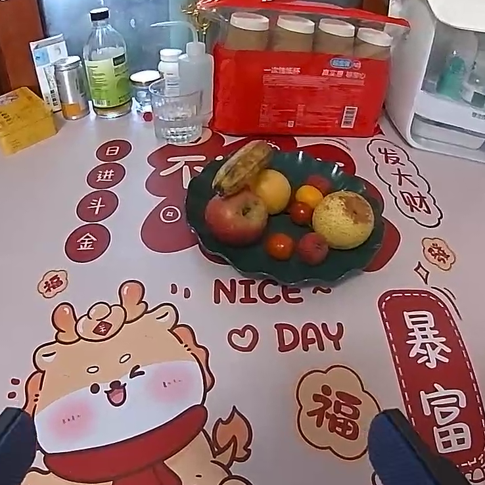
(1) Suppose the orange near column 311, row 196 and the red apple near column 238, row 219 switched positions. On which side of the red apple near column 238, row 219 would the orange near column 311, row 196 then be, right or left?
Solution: left
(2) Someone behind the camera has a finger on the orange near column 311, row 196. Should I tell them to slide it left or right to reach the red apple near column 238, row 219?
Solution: left
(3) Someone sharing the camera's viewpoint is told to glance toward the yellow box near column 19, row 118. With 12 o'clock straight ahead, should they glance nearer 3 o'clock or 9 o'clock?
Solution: 9 o'clock
